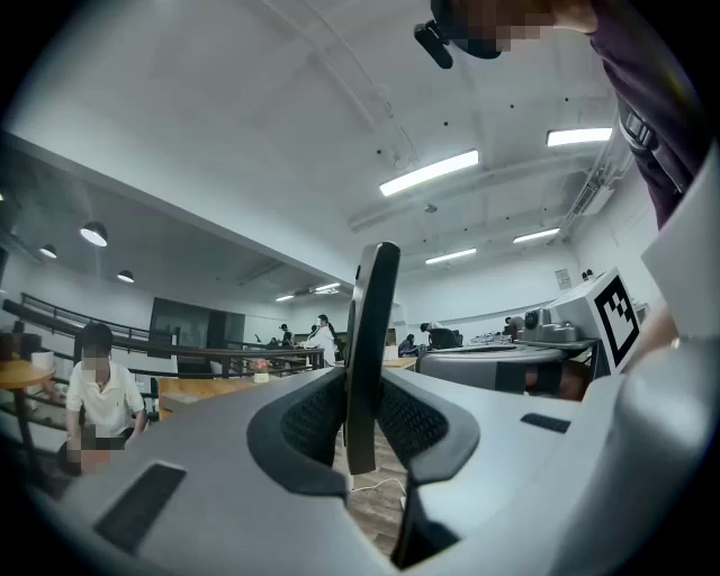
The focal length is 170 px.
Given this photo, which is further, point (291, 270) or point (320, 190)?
point (291, 270)

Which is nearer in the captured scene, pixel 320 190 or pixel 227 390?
pixel 227 390

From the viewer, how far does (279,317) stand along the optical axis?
6.760 m

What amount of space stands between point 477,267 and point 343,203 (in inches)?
179.05

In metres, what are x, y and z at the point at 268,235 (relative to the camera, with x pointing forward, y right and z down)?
(1.927, -1.124, -0.624)

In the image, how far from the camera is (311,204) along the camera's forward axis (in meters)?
2.768

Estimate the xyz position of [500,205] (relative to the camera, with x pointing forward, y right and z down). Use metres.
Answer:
(3.017, 3.225, -1.843)

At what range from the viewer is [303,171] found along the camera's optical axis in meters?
2.482

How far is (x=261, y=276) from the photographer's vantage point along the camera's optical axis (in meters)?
5.603

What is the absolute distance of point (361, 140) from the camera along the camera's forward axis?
6.770 ft

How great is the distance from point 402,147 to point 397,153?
117 mm

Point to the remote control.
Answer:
[370,350]

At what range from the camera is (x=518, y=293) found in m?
4.122

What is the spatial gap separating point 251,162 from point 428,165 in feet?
7.600

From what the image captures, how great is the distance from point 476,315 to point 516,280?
1.741 meters

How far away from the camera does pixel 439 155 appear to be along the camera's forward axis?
221.3 centimetres

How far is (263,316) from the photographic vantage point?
6331 millimetres

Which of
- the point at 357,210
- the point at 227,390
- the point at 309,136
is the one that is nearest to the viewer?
the point at 227,390
